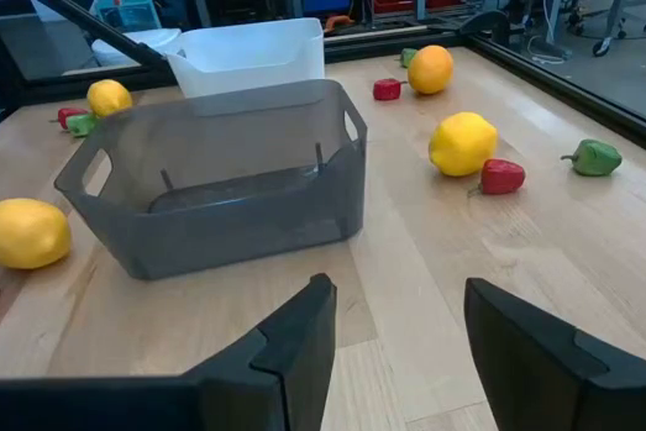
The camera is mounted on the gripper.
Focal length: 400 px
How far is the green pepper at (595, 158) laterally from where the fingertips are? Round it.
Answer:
18 cm right
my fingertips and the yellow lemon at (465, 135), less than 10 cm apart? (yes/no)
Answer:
no
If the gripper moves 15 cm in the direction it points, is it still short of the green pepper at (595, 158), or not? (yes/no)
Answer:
yes
